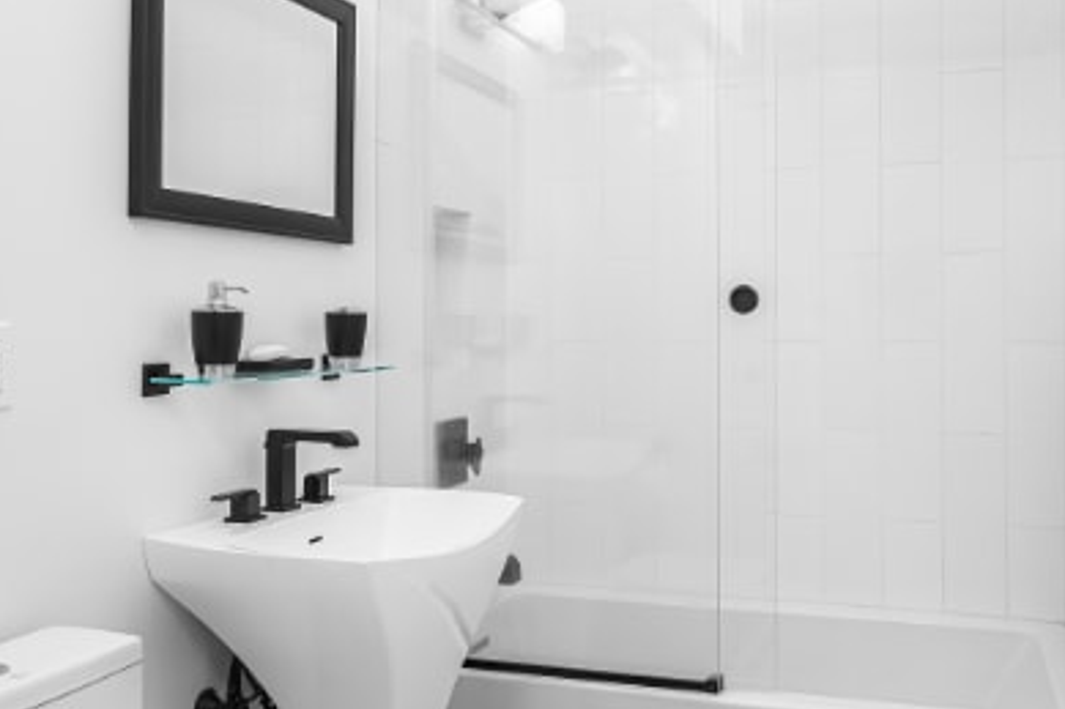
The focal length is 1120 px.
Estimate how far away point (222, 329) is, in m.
1.894
